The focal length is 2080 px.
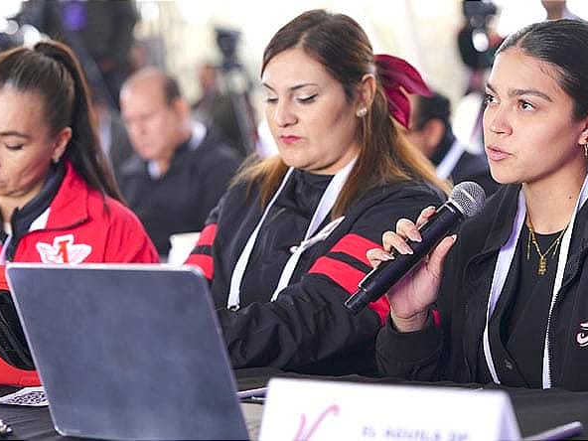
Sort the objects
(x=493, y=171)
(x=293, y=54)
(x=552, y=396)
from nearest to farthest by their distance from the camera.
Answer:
(x=552, y=396) < (x=493, y=171) < (x=293, y=54)

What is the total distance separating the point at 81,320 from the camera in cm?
247

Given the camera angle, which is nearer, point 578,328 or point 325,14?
point 578,328

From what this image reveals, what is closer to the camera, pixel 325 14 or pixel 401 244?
pixel 401 244

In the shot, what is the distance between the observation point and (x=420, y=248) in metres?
3.29

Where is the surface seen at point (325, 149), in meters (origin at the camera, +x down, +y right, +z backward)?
(-0.15, 0.07, -4.39)

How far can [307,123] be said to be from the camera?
4363mm

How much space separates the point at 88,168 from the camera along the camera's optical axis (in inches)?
187

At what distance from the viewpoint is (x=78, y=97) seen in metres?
4.77

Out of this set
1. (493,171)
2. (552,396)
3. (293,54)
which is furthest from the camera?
(293,54)

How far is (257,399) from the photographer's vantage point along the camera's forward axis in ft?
9.85

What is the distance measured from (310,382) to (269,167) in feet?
8.02

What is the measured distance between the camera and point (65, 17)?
42.9 feet

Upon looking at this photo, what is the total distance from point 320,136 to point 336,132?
46 mm

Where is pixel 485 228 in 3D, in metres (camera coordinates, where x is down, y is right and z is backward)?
(0.02, 0.36, -3.87)

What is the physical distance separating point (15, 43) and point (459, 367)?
270 inches

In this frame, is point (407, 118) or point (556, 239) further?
point (407, 118)

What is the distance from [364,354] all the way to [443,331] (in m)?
0.31

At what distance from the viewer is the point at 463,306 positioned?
3.79 metres

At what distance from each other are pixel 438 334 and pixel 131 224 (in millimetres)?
1238

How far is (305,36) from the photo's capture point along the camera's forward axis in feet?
14.4

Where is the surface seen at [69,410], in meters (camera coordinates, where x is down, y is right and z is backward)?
(0.24, -0.28, -2.63)

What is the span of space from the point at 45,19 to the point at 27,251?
759 centimetres
